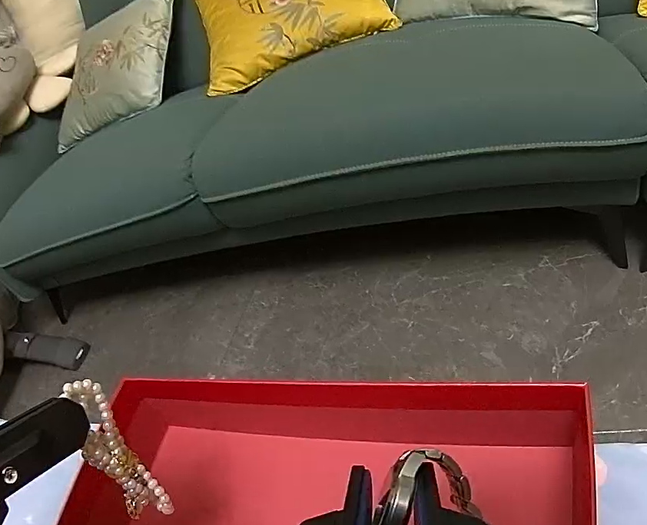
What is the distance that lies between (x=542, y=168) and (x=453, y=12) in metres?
0.477

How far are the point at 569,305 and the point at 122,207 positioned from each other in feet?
2.680

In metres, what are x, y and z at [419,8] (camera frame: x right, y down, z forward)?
(0.180, -0.553, 0.894)

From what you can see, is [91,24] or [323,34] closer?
[323,34]

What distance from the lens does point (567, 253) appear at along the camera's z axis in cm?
81.5

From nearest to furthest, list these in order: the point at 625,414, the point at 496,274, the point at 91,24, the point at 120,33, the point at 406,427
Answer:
1. the point at 406,427
2. the point at 625,414
3. the point at 496,274
4. the point at 120,33
5. the point at 91,24

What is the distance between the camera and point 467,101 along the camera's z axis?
601mm

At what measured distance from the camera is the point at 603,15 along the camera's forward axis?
0.782m

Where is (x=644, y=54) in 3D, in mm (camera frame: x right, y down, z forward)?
(470, -356, 563)

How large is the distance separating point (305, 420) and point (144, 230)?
0.709 m

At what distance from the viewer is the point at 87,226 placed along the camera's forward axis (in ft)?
2.861

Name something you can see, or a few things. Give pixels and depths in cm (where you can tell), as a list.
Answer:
- silver watch [403,494]: 9.9 cm
- pearl necklace [121,463]

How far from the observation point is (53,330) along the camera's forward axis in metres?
1.287

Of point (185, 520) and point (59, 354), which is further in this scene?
point (59, 354)

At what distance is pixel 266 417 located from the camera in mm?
232

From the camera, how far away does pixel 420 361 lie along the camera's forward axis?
29.38 inches

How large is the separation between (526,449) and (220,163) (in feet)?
2.187

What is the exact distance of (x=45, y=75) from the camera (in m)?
1.240
